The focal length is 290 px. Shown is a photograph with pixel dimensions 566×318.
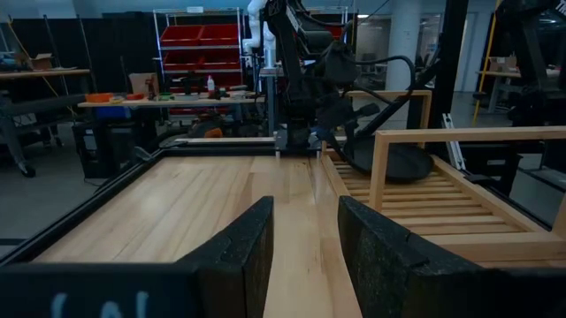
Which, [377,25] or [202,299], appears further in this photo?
[377,25]

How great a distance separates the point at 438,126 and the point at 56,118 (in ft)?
13.987

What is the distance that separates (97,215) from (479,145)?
861 millimetres

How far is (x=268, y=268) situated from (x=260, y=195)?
46.2 cm

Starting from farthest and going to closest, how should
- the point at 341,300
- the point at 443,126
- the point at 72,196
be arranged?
1. the point at 72,196
2. the point at 443,126
3. the point at 341,300

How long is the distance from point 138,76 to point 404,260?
140.31 inches

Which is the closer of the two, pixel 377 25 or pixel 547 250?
pixel 547 250

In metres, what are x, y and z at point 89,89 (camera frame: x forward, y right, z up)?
(3.570, -2.452, 0.915)

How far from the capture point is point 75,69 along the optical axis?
3.448 metres

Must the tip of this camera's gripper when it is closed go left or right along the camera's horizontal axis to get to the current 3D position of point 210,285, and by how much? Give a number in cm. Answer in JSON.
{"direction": "left", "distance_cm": 2.0}

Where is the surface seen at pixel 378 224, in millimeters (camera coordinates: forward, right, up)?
(80, 26, -18)

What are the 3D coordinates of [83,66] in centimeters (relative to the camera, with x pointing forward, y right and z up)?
(358.8, -254.5, 121.1)

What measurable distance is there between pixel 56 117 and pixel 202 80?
6.383 feet

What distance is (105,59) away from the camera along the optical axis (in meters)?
3.587

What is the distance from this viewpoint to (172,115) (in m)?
3.543

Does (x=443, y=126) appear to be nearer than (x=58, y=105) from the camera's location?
Yes

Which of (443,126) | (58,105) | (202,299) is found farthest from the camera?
(58,105)

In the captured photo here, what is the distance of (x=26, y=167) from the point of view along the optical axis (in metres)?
3.053

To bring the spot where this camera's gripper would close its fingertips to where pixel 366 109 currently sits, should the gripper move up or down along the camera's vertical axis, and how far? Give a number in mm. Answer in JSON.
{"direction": "up", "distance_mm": 121}

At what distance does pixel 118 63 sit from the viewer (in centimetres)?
360.7

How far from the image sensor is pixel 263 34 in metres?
2.203

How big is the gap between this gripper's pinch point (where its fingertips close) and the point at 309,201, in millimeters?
417

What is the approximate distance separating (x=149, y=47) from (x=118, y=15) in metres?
0.540

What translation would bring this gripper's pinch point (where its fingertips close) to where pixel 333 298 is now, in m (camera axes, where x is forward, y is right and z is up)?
(0.203, 0.043, -0.130)

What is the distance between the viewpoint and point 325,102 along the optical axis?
0.570 metres

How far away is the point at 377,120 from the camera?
0.728 meters

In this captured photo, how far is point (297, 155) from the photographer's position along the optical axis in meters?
0.765
